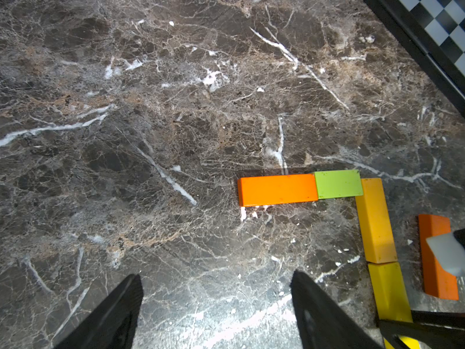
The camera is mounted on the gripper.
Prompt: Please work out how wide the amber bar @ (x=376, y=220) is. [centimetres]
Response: 3.4

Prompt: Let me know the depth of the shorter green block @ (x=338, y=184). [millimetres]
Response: 228

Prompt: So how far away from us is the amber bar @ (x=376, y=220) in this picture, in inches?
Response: 9.0

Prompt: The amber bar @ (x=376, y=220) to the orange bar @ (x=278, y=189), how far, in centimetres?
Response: 12.5

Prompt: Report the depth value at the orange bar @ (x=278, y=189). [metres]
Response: 0.215

